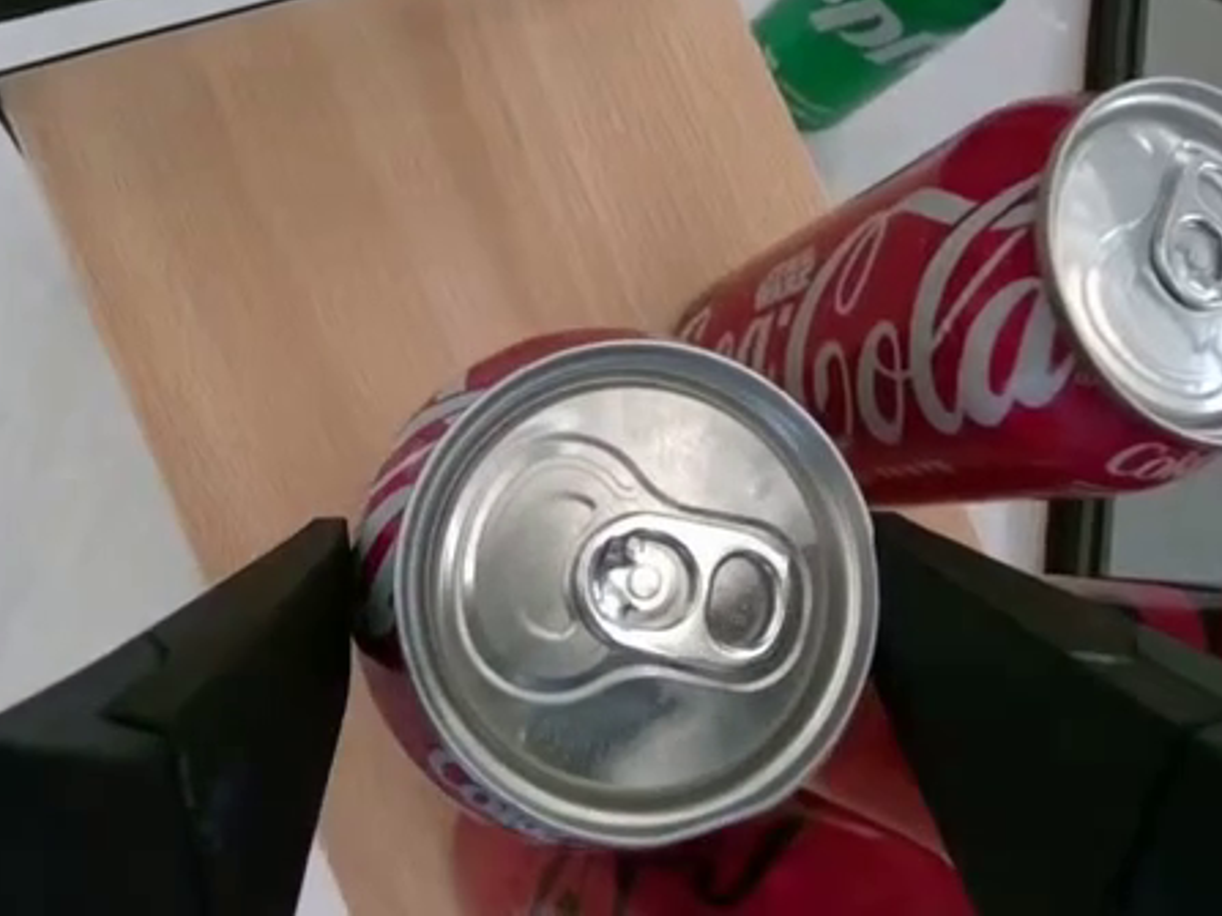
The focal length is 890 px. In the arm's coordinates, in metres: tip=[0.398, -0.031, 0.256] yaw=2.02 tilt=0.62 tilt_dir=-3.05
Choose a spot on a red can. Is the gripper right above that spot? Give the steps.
Red can: pixel (621, 591)
Spot straight below the gripper: (601, 574)
Offset right in the image ≈ 0.000 m
Offset up in the image ≈ -0.002 m
Image right, in the arm's axes = (cos(yaw), sin(yaw)) = (cos(2.02), sin(2.02)) = (-0.434, 0.901)
Image up, in the arm's axes = (-sin(yaw), cos(yaw)) = (-0.901, -0.434)
Move = offset right × image right + offset up × image up = 0.000 × (-0.434, 0.901) + (-0.002) × (-0.901, -0.434) = (0.002, 0.001) m
Target = tip + move = (0.398, -0.031) + (0.002, 0.001) = (0.400, -0.030) m
Distance to move = √(0.002² + 0.001²) = 0.002 m
Lined up (within 0.02 m)? 0.002 < 0.02, so yes
